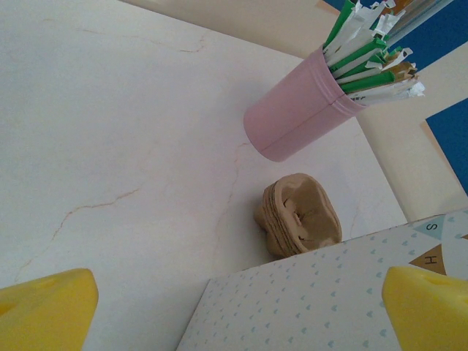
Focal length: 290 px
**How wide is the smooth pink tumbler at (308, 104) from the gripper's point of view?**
A gripper closing on the smooth pink tumbler at (308, 104) needs an opening of about 9.6 centimeters.

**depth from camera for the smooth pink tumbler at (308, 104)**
The z-distance from the camera to the smooth pink tumbler at (308, 104) is 37.0 centimeters.

